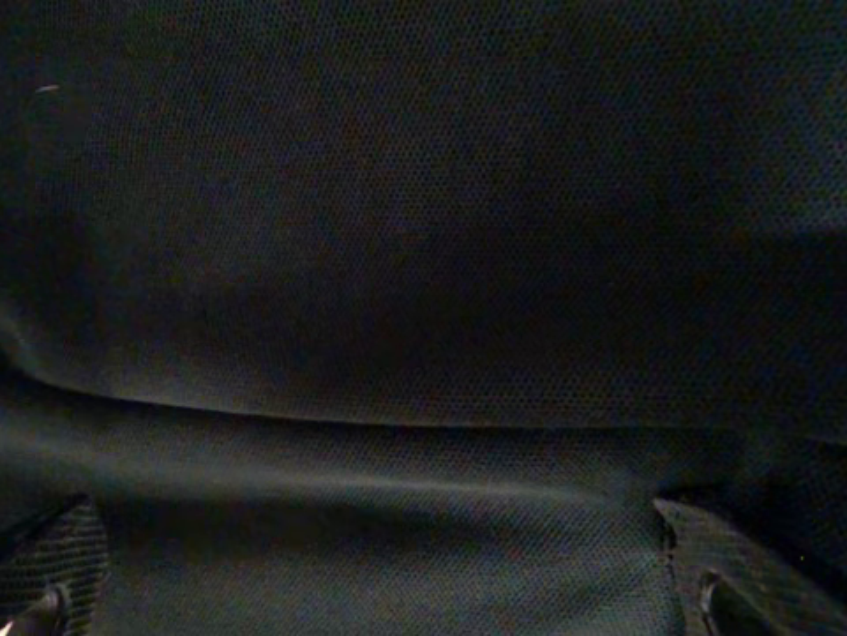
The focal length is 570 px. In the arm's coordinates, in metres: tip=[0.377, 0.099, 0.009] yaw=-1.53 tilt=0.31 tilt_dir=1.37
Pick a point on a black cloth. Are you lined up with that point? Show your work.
Black cloth: pixel (371, 281)
Where the gripper would land: (390, 477)
Offset right in the image ≈ -0.006 m
Offset up in the image ≈ 0.036 m
Image right, in the arm's axes = (cos(yaw), sin(yaw)) = (cos(-1.53), sin(-1.53)) = (0.041, -0.999)
Image up, in the arm's axes = (-sin(yaw), cos(yaw)) = (0.999, 0.041)
Move = offset right · image right + offset up · image up = -0.006 · (0.041, -0.999) + 0.036 · (0.999, 0.041) = (0.036, 0.007) m
New position = tip + move = (0.377, 0.099) + (0.036, 0.007) = (0.413, 0.106) m
Length of the move = √(0.036² + 0.007²) = 0.037 m
Lined up (within 0.02 m)? 0.037 ≥ 0.02, so no
